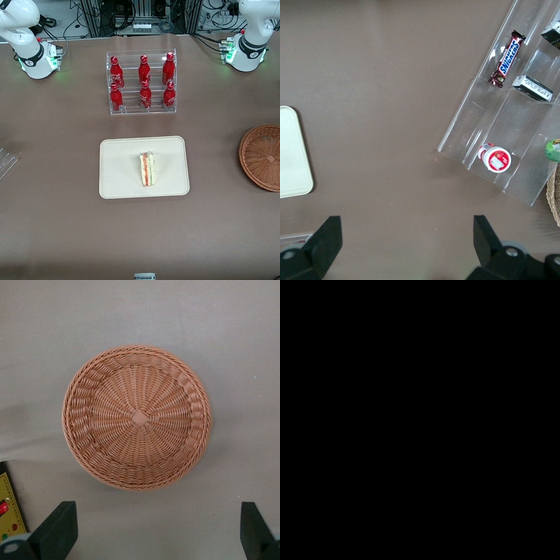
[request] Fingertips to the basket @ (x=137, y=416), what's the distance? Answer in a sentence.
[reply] The fingertips are 44.0 cm from the basket @ (x=137, y=416).
